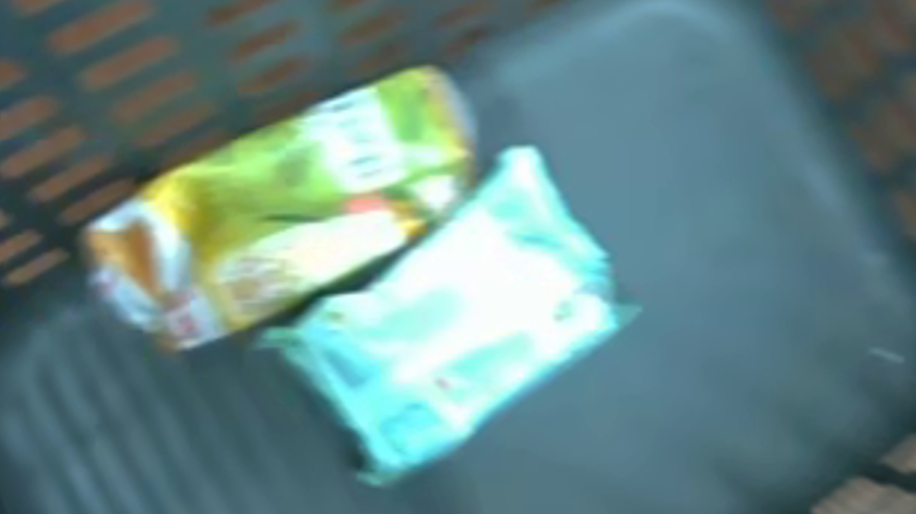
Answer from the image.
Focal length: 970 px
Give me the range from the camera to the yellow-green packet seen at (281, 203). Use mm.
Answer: 341 millimetres
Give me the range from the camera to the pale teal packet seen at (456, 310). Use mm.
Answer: 360 millimetres
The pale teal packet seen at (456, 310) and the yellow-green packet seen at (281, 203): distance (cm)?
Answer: 7.3 centimetres
